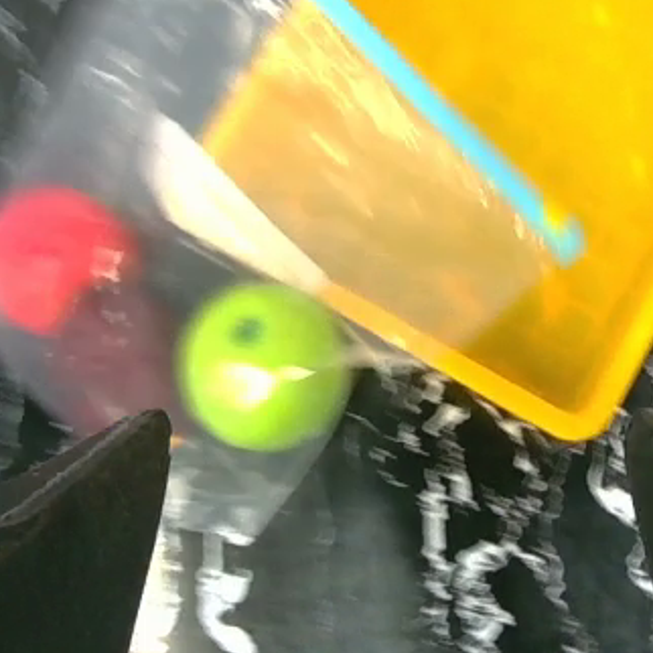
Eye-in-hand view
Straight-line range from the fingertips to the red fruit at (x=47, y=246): twelve inches.
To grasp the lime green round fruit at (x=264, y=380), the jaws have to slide left.
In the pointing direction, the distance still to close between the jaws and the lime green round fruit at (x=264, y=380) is five inches.
